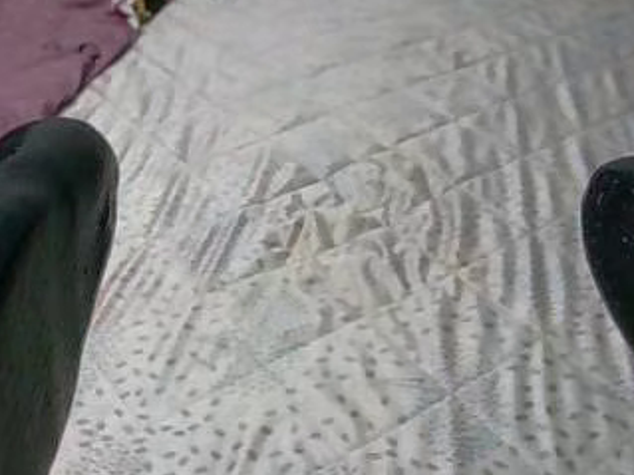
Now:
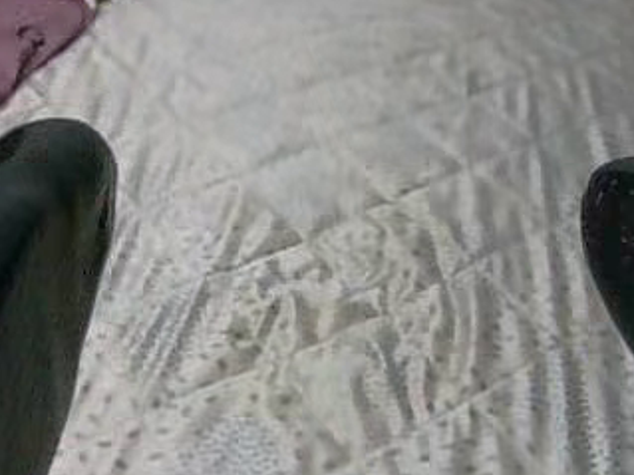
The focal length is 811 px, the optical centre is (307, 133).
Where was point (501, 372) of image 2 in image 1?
[480, 254]
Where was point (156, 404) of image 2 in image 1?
[211, 290]
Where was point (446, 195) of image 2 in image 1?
[435, 140]
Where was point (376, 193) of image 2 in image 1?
[378, 143]
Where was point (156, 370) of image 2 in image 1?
[209, 269]
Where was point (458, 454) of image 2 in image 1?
[445, 306]
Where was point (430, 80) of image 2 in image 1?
[422, 60]
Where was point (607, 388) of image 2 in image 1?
[564, 259]
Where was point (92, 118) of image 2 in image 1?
[144, 108]
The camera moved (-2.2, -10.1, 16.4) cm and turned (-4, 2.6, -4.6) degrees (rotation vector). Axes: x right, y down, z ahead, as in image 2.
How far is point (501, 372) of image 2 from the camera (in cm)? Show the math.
In image 1: (480, 254)
Lens distortion: small
Corrected for the turn = (480, 254) rotated by (4, -2.6, 4.6) degrees = (433, 208)
Parallax in y = 208 - 372 = -164 px
Pixels from centre = 208 - 133 = 75 px
Depth = (focal length × move down - pixels from centre × move ahead) / parallax = (811 × (-10.1) - 75 × 16.4) / (-164) = (-8191.1 - 1230) / (-164) = -9421.1 / (-164) = 57.4 cm
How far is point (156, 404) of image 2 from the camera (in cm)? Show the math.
In image 1: (211, 290)
Lens distortion: small
Corrected for the turn = (211, 290) rotated by (4, -2.6, 4.6) degrees = (165, 223)
Parallax in y = 223 - 404 = -181 px
Pixels from centre = 223 - 133 = 90 px
Depth = (focal length × move down - pixels from centre × move ahead) / parallax = (811 × (-10.1) - 90 × 16.4) / (-181) = (-8191.1 - 1476) / (-181) = -9667.1 / (-181) = 53.4 cm
